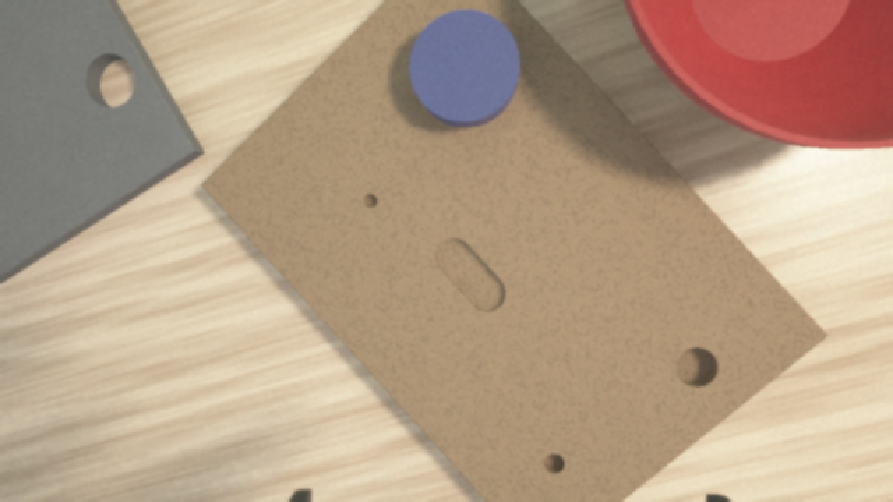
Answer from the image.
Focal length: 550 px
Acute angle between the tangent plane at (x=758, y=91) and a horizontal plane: 44°
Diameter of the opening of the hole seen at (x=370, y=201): 0.2 inches
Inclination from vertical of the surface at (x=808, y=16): 90°
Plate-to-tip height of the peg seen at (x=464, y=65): 0.6 inches
